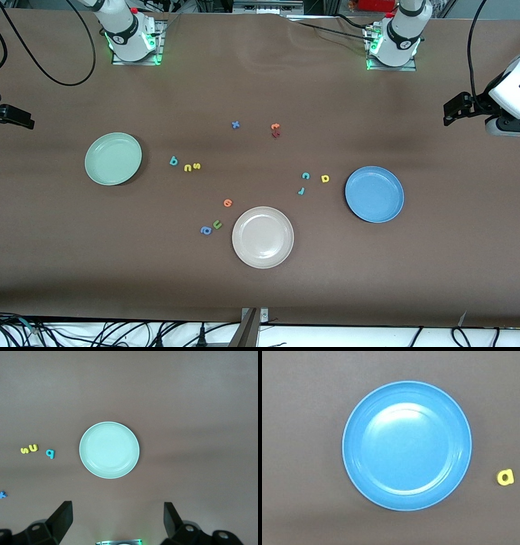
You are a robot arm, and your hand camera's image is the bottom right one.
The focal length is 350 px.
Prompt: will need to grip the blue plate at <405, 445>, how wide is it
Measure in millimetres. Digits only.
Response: 200

